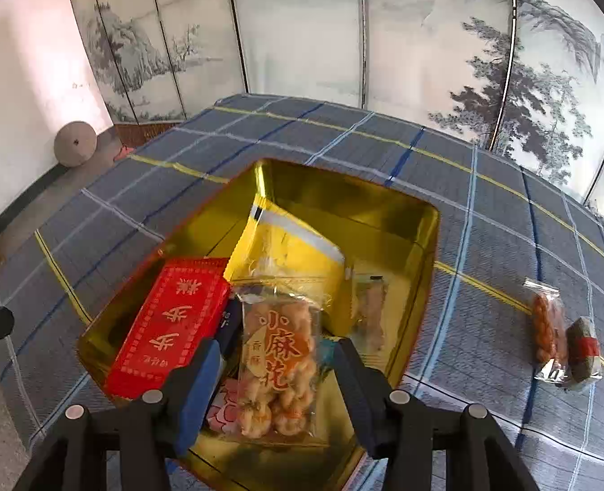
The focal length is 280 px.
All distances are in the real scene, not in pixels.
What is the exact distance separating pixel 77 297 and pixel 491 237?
44.1 centimetres

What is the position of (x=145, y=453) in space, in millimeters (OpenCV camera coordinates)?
(-36, 49, 43)

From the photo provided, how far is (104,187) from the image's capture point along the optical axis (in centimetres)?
34.5

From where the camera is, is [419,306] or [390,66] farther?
[390,66]

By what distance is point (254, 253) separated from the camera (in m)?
0.171

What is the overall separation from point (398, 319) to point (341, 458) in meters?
0.107

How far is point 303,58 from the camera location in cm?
87.9

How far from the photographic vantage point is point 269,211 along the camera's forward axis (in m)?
0.197

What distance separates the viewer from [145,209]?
0.296 meters

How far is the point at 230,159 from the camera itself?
0.363 m

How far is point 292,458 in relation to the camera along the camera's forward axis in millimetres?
127

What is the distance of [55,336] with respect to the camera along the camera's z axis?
17.3cm

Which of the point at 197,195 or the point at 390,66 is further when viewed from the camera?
the point at 390,66

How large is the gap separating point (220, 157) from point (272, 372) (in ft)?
1.070

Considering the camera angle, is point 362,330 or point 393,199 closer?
point 362,330

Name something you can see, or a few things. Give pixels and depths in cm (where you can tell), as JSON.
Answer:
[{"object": "painted folding screen", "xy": [370, 26]}, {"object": "gold tin", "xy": [410, 273], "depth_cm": 22.2}, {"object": "clear twist-snack bag", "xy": [280, 359]}, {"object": "yellow bag", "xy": [289, 251], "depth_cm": 18.2}, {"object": "red packet", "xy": [172, 327], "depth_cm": 13.6}]

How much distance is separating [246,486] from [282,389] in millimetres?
75

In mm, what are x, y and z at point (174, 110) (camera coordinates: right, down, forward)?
(-713, -803, 1339)
